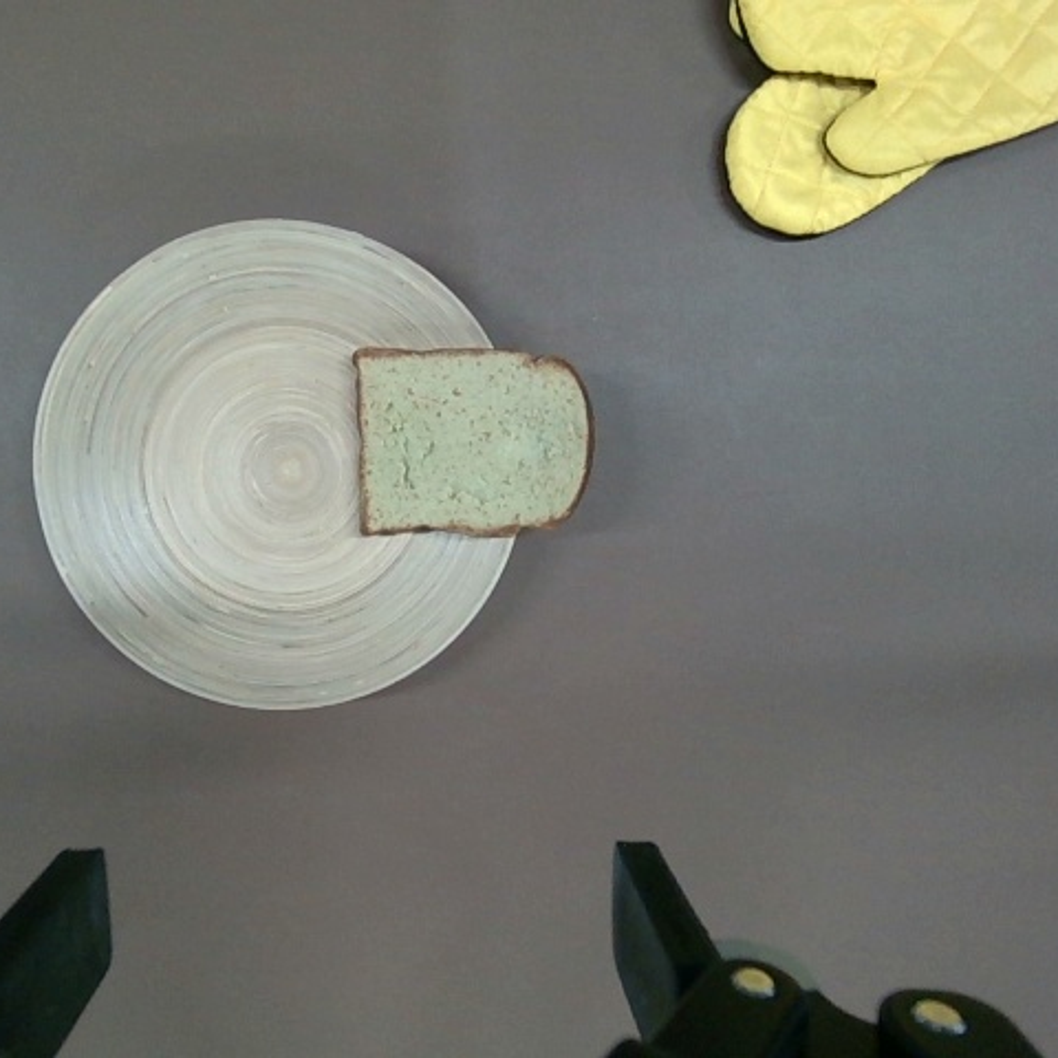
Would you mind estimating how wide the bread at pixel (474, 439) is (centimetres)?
That'd be about 14.0 centimetres.
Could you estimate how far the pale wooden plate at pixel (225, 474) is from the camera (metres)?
The pale wooden plate at pixel (225, 474) sits about 0.555 metres away.
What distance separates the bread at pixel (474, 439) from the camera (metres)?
Looks like 0.506 metres.
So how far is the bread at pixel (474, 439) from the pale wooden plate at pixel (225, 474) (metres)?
Just about 0.167 metres.
